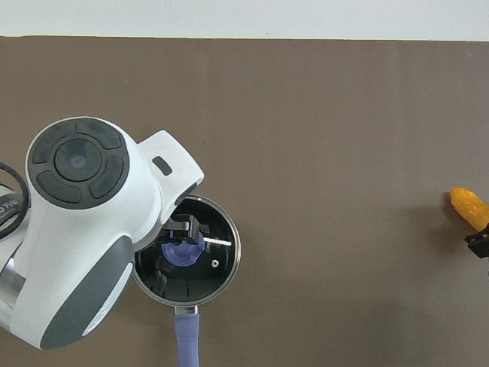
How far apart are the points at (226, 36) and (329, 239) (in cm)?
41.0
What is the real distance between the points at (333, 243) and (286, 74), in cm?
31.5
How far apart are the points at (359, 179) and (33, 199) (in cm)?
68.9
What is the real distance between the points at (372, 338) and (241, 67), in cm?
52.4
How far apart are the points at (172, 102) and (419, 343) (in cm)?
59.0
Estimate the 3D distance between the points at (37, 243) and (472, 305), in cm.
77.5
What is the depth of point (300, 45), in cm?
93.2
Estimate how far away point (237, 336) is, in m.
0.860
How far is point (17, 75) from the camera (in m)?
0.921
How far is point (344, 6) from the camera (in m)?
0.944
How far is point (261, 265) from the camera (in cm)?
88.0
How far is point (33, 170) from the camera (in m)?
0.327
